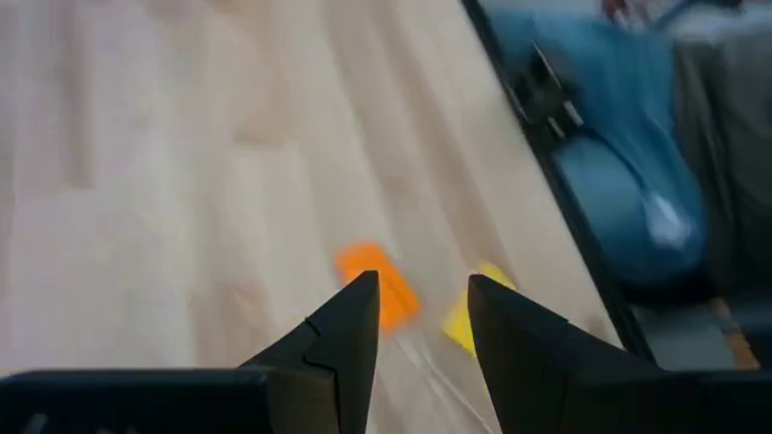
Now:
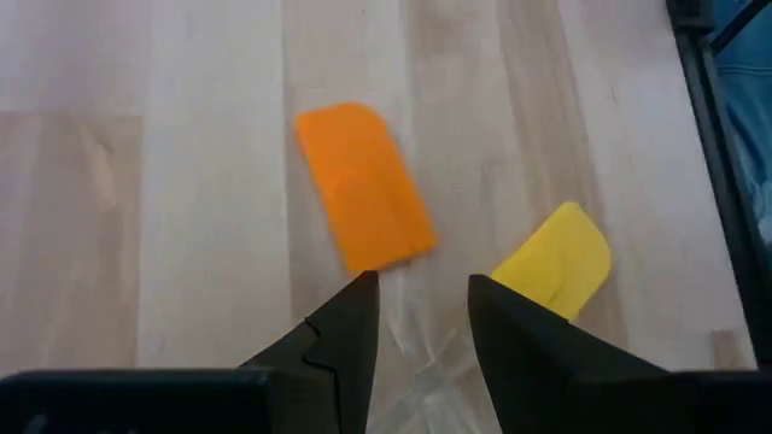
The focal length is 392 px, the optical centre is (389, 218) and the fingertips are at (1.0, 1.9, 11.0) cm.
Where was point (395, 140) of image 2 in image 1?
[388, 257]
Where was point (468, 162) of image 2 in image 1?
[429, 257]
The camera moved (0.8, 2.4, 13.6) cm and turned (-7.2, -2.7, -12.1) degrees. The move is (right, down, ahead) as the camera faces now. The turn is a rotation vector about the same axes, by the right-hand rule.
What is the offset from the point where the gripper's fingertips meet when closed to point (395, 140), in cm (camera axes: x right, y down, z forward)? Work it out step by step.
Match in image 1: (388, 257)
Lens distortion: small
Corrected for the turn = (388, 257) rotated by (7.2, 2.7, 12.1) degrees = (403, 209)
Parallax in y = 209 − 140 = 69 px
Pixels from centre = 209 − 218 = -9 px
Depth = (focal length × move down − pixels from centre × move ahead) / parallax = (392 × 2.4 − (-9) × 13.6) / 69 = (940.8 − (-122.4)) / 69 = 1063.2 / 69 = 15.4 cm
Right of the camera = (x − centre x) × depth / focal length = (395 − 389) × 15.4 / 392 = 0.2 cm
Down from the camera = (y − centre y) × depth / focal length = (140 − 218) × 15.4 / 392 = -3.1 cm
Offset = (right, down, depth) − fingertips = (0.2, -3.1, 15.4) − (1.0, 1.9, 11.0) = (-0.8, -5.0, 4.4) cm
Between the fingers? no
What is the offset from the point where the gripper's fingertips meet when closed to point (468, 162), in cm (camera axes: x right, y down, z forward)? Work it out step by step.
Match in image 1: (429, 257)
Lens distortion: small
Corrected for the turn = (429, 257) rotated by (7.2, 2.7, 12.1) degrees = (443, 217)
Parallax in y = 217 − 162 = 55 px
Pixels from centre = 217 − 218 = -1 px
Depth = (focal length × move down − pixels from centre × move ahead) / parallax = (392 × 2.4 − (-1) × 13.6) / 55 = (940.8 − (-13.6)) / 55 = 954.4 / 55 = 17.4 cm
Right of the camera = (x − centre x) × depth / focal length = (468 − 389) × 17.4 / 392 = 3.5 cm
Down from the camera = (y − centre y) × depth / focal length = (162 − 218) × 17.4 / 392 = -2.5 cm
Offset = (right, down, depth) − fingertips = (3.5, -2.5, 17.4) − (1.0, 1.9, 11.0) = (2.5, -4.4, 6.4) cm
Between the fingers? no
